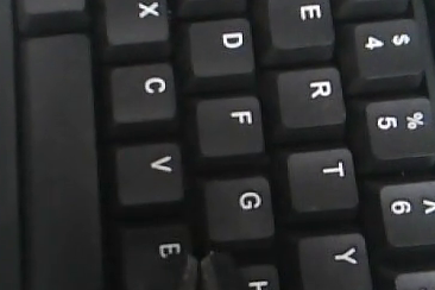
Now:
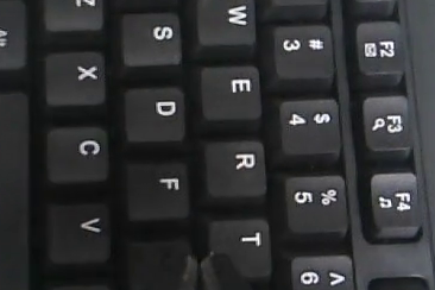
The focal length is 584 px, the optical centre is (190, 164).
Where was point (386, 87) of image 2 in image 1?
out of view
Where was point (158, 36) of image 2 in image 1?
out of view
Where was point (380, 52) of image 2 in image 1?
out of view
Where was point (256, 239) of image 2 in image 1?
[339, 170]
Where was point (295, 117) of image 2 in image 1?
[371, 41]
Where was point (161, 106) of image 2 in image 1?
[228, 39]
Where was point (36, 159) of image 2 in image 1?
[101, 101]
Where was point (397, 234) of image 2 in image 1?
out of view
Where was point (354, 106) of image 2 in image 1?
[434, 27]
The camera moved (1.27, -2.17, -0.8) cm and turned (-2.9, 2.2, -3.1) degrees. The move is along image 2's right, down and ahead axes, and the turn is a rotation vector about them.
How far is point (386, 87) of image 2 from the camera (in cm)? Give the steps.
Match in image 1: out of view, so can't triangulate
Estimated depth ≈ 14.9 cm
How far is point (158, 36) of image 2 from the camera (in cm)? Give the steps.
Match in image 1: out of view, so can't triangulate
Estimated depth ≈ 14.7 cm
